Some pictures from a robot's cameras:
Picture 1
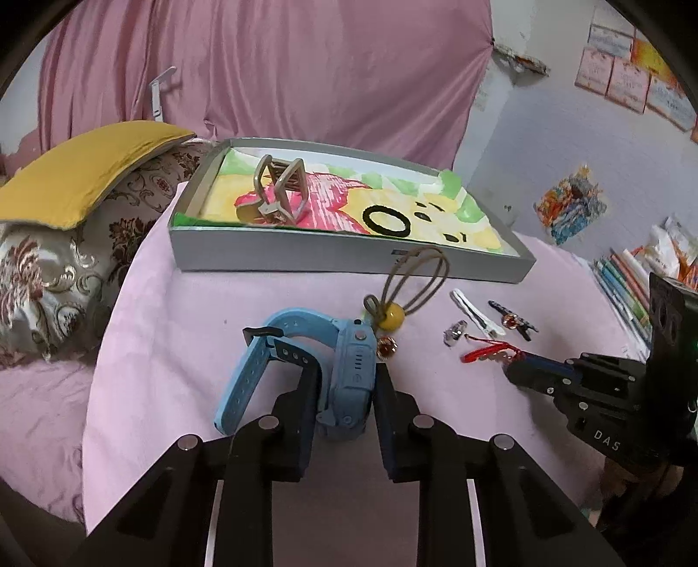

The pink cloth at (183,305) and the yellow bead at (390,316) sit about 12.8cm from each other.
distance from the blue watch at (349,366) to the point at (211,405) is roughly 7.2cm
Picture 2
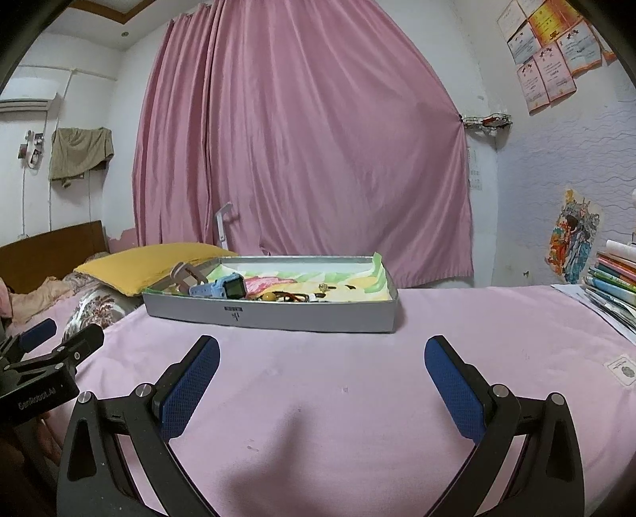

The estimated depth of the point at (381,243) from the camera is 136.3cm.
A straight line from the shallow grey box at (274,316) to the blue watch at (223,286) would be 10.2cm long.
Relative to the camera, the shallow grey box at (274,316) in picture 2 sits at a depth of 26.0cm.
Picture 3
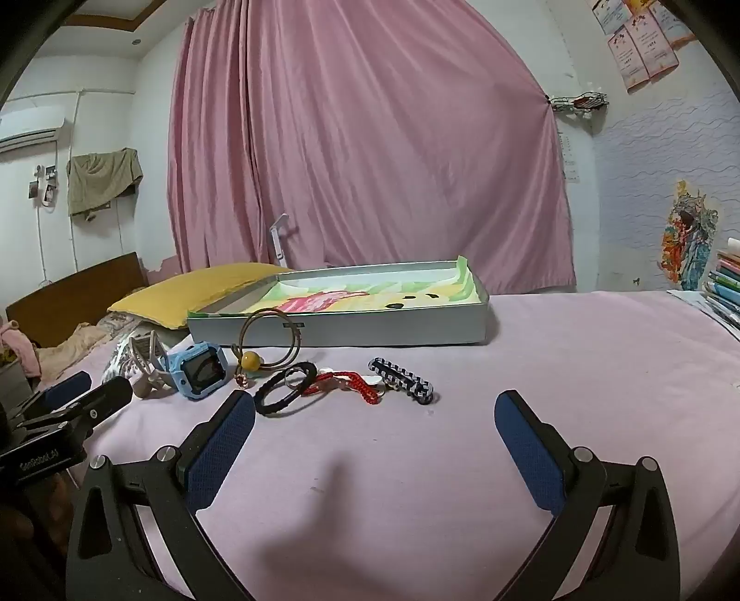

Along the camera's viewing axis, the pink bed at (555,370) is 18.8cm out.
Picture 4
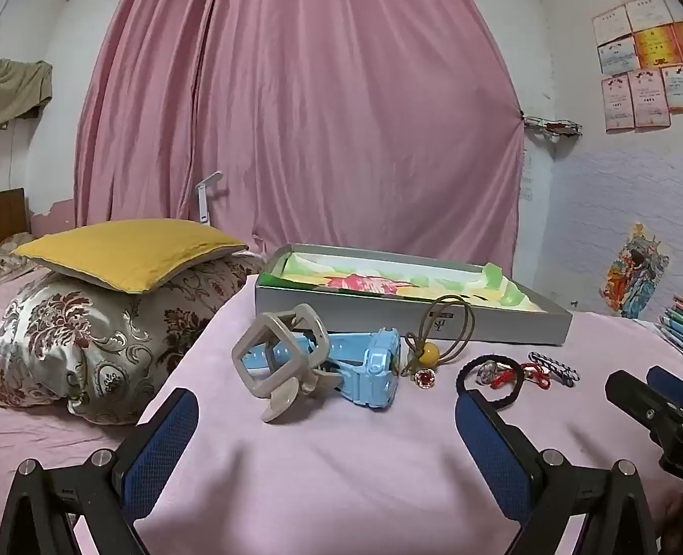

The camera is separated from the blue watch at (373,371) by 16.4cm.
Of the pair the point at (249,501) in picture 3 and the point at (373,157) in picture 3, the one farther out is the point at (373,157) in picture 3.
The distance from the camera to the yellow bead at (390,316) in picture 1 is 15.6cm.
